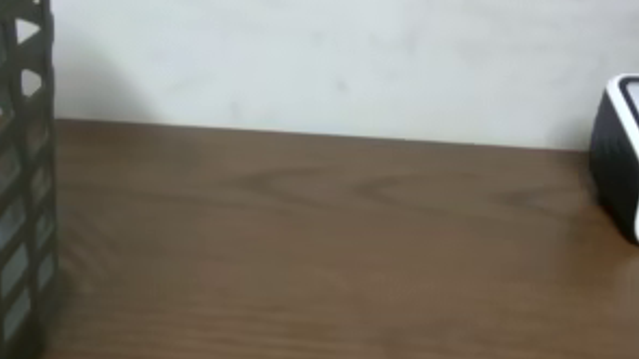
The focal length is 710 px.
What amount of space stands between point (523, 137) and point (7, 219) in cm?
45.3

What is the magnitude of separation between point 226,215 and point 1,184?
0.22 meters

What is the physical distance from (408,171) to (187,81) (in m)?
0.20

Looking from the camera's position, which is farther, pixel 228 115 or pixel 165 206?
pixel 228 115

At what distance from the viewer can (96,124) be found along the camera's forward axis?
1.986ft

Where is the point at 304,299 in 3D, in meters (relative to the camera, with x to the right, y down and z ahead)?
(-0.009, 0.070, 0.403)

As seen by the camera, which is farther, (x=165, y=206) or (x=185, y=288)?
(x=165, y=206)

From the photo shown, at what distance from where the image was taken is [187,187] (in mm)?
517

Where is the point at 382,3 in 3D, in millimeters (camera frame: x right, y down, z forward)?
(50, -138, 569)

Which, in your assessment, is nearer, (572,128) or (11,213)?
(11,213)

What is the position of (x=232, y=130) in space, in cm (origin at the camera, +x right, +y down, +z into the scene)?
(-7.3, -4.0, 61.0)

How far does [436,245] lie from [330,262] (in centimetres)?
7.5

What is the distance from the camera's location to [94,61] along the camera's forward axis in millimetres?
591

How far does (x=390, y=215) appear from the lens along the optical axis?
49.9 cm

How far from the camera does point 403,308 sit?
0.40 m

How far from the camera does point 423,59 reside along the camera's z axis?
0.59 metres

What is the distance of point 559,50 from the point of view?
585mm

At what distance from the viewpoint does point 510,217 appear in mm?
507

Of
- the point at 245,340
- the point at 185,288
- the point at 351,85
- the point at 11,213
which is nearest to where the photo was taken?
the point at 11,213

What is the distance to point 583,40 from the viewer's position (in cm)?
58.1

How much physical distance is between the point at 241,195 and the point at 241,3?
0.16m

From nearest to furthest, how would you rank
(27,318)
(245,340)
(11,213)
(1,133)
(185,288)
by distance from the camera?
(1,133) < (11,213) < (27,318) < (245,340) < (185,288)

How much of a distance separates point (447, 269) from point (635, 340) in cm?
11.8
